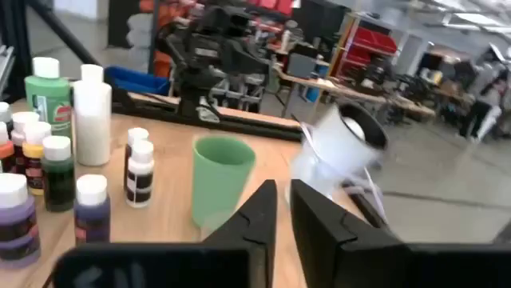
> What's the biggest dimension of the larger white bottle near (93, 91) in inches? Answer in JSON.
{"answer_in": 6.5}
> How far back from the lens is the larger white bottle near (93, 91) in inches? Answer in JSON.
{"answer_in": 15.1}
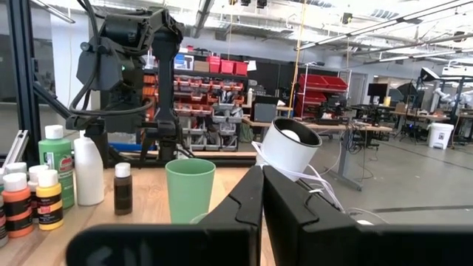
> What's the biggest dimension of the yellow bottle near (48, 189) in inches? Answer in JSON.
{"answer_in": 4.0}
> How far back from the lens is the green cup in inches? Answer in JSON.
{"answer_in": 15.2}
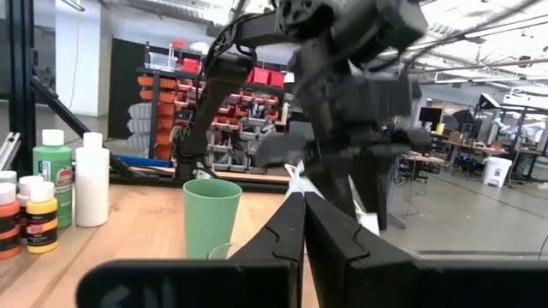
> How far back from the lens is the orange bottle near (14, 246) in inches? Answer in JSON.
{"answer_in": 15.1}
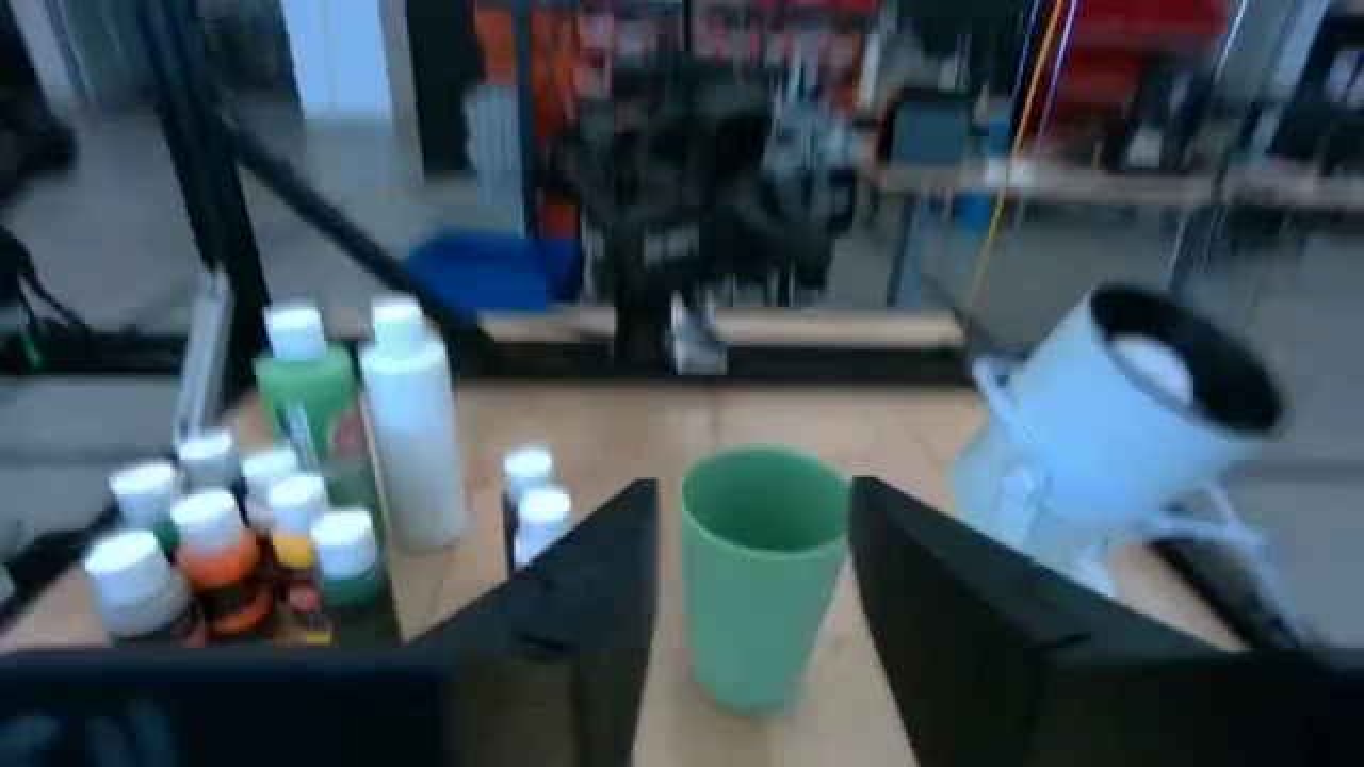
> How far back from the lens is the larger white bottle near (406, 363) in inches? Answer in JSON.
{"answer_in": 15.9}
